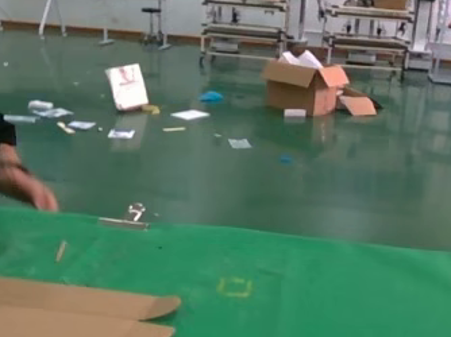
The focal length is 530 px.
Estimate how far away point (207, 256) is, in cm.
71.2
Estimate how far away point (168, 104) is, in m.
4.384
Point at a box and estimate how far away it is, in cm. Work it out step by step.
Pixel: (295, 86)
Opposite edges: (266, 85), (336, 92)
Size in the image = sqrt((336 - 266)**2 + (92 - 85)**2) = 70 px
Actual size ~ 58.4 cm
Distance = focal length * actual size / size in the image = 530 * 58.4 / 70 = 442.2 cm
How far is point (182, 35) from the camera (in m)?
6.384
